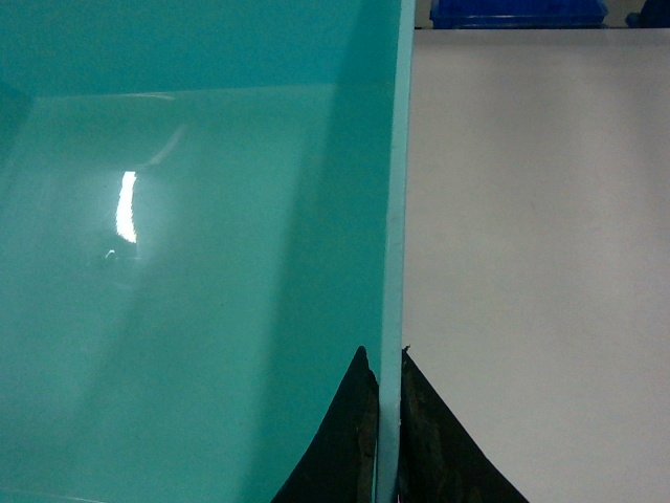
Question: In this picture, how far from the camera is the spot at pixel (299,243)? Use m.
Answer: 0.194 meters

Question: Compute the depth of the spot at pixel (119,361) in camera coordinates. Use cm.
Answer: 19.0 centimeters

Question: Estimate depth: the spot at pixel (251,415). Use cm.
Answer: 17.2 centimeters

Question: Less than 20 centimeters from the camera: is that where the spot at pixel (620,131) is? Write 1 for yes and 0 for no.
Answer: 0

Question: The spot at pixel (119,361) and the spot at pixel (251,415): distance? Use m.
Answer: 0.069 meters

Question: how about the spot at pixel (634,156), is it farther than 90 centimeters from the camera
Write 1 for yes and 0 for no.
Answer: 0

